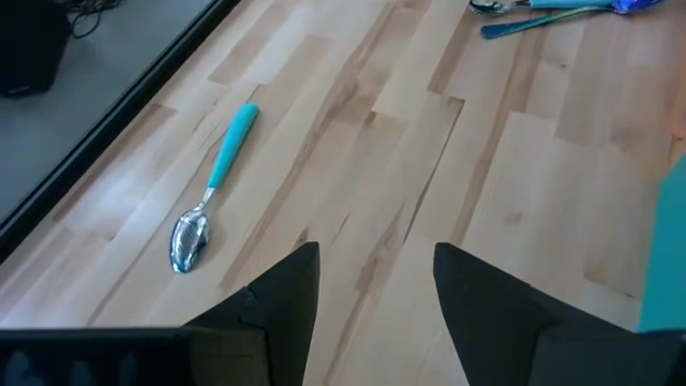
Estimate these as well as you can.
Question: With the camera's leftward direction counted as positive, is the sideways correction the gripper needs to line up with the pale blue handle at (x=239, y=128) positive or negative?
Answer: positive

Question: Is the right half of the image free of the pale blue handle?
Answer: yes

